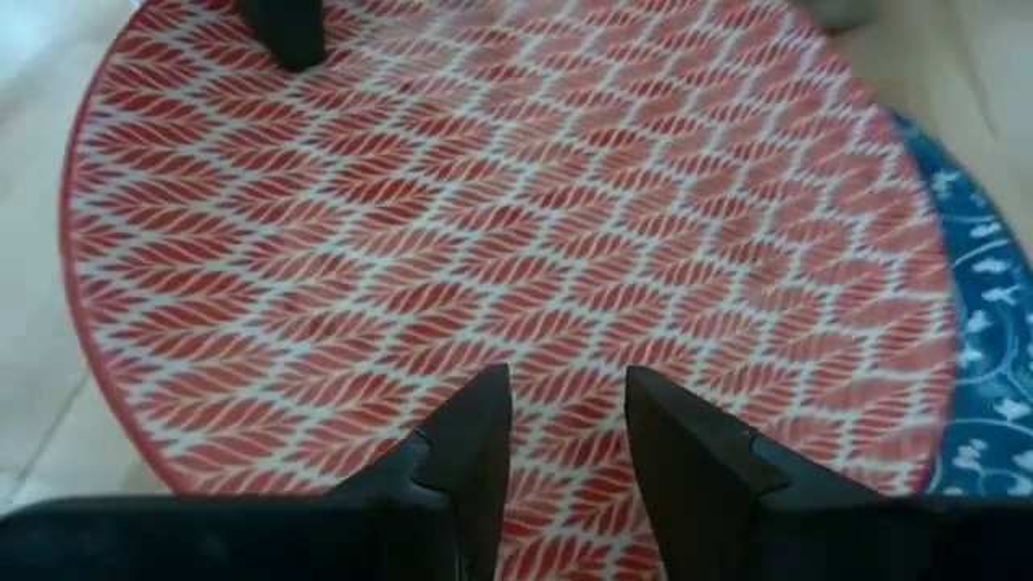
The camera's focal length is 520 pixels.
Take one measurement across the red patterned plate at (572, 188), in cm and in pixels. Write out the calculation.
True size ≈ 19.0 cm
Edges: (70, 289), (948, 289)
Size in the image = 948 − 70 = 878 px
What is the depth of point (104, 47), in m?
0.267
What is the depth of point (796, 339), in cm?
12.6
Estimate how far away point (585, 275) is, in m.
0.129
